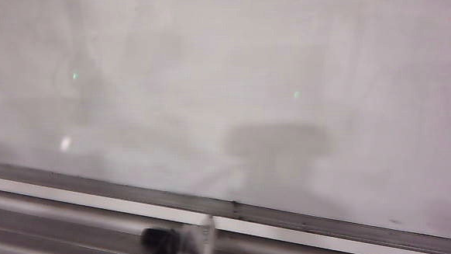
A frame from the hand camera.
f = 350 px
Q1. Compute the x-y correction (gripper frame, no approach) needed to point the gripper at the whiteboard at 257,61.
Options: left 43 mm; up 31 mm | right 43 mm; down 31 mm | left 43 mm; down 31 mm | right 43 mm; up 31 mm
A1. right 43 mm; down 31 mm

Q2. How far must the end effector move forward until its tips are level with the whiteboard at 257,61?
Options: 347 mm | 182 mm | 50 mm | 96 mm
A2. 182 mm

